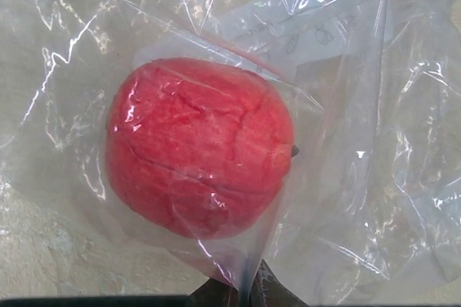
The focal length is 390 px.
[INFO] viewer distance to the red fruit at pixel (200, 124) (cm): 11.8
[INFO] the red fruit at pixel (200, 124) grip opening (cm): 5.8
